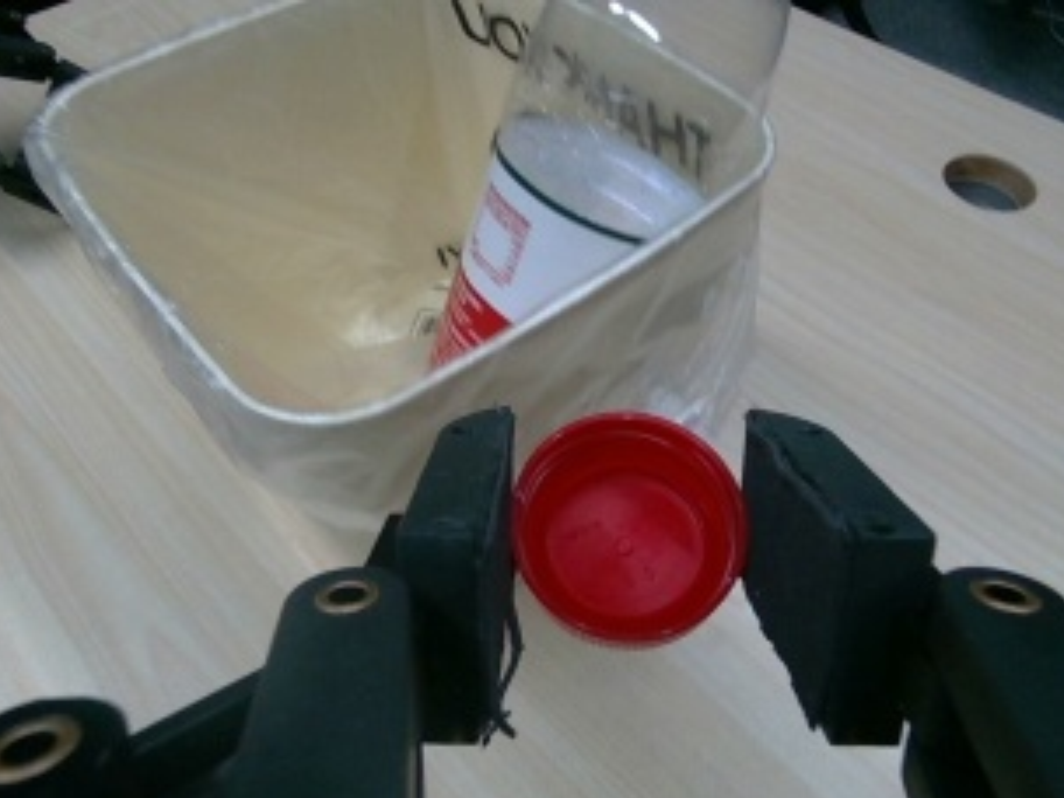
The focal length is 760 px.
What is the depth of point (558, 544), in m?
0.097
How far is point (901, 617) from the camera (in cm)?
7.4
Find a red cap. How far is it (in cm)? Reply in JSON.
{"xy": [628, 533], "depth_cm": 9.7}
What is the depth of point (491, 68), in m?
0.282
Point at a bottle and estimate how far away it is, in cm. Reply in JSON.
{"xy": [631, 110], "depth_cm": 18.0}
